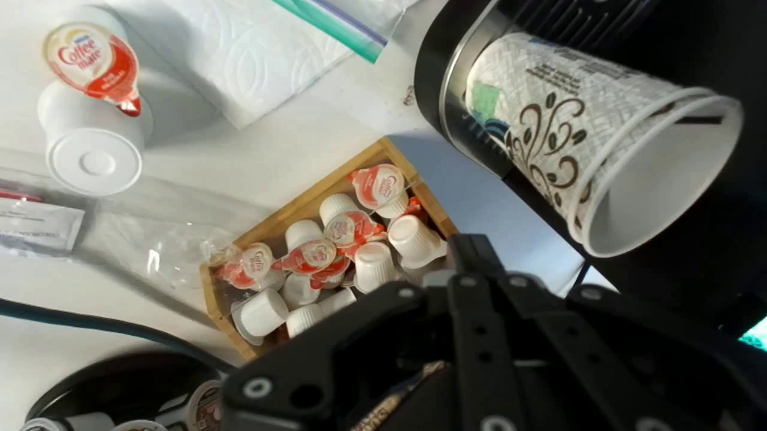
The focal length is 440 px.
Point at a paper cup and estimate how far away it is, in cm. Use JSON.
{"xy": [619, 141], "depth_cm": 18.1}
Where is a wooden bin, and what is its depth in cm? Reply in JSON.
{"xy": [382, 153], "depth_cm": 32.0}
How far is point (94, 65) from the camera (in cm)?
19.3
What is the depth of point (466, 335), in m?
0.095
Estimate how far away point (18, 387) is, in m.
0.321
